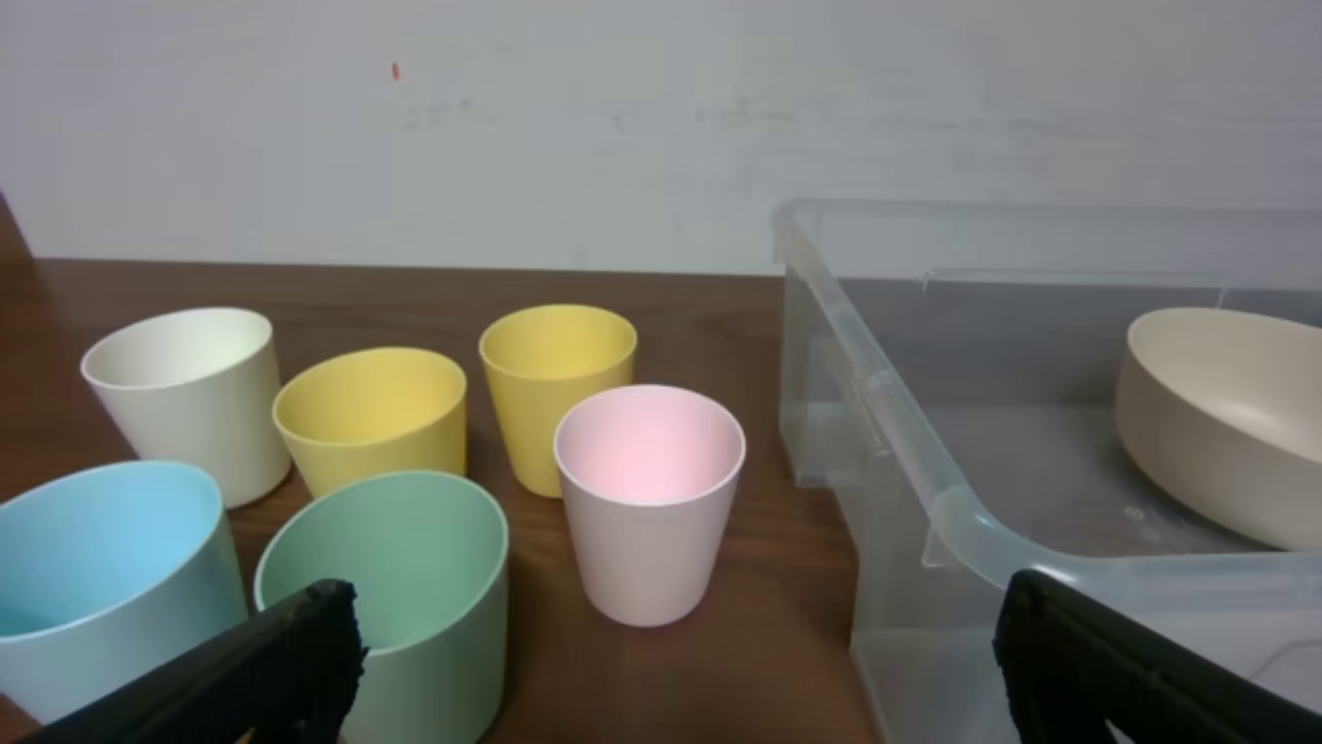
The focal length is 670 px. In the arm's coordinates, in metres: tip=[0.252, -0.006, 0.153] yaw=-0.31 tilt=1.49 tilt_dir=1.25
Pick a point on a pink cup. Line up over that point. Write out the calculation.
Pink cup: pixel (649, 437)
Where the gripper would land: below the picture
Offset right in the picture ≈ 0.001 m
Offset up in the picture ≈ 0.182 m
Picture right, in the arm's axes = (cos(yaw), sin(yaw)) = (cos(-0.31), sin(-0.31)) = (0.952, -0.305)
Picture up, in the arm's axes = (-sin(yaw), cos(yaw)) = (0.305, 0.952)
Move = offset right * picture right + offset up * picture up = 0.001 * (0.952, -0.305) + 0.182 * (0.305, 0.952) = (0.056, 0.173) m
New position = tip + move = (0.252, -0.006) + (0.056, 0.173) = (0.308, 0.167) m
Length of the move = sqrt(0.056^2 + 0.173^2) = 0.182 m
Lined up already (within 0.02 m)? 0.182 >= 0.02, so no
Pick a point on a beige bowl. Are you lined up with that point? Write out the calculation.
Beige bowl: pixel (1209, 430)
Where the gripper would land: below the picture
Offset right in the picture ≈ 0.260 m
Offset up in the picture ≈ 0.187 m
Picture right, in the arm's axes = (cos(yaw), sin(yaw)) = (cos(-0.31), sin(-0.31)) = (0.952, -0.305)
Picture up, in the arm's axes = (-sin(yaw), cos(yaw)) = (0.305, 0.952)
Move = offset right * picture right + offset up * picture up = 0.260 * (0.952, -0.305) + 0.187 * (0.305, 0.952) = (0.305, 0.099) m
New position = tip + move = (0.252, -0.006) + (0.305, 0.099) = (0.557, 0.093) m
Length of the move = sqrt(0.305^2 + 0.099^2) = 0.321 m
Lined up (within 0.02 m)? 0.321 >= 0.02, so no
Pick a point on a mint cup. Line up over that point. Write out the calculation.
Mint cup: pixel (405, 536)
Where the gripper would land: below the picture
Offset right in the picture ≈ -0.090 m
Offset up in the picture ≈ 0.121 m
Picture right, in the arm's axes = (cos(yaw), sin(yaw)) = (cos(-0.31), sin(-0.31)) = (0.952, -0.305)
Picture up, in the arm's axes = (-sin(yaw), cos(yaw)) = (0.305, 0.952)
Move = offset right * picture right + offset up * picture up = -0.090 * (0.952, -0.305) + 0.121 * (0.305, 0.952) = (-0.049, 0.143) m
New position = tip + move = (0.252, -0.006) + (-0.049, 0.143) = (0.203, 0.137) m
Length of the move = sqrt((-0.049)^2 + 0.143^2) = 0.151 m
Lined up already (within 0.02 m)? 0.151 >= 0.02, so no
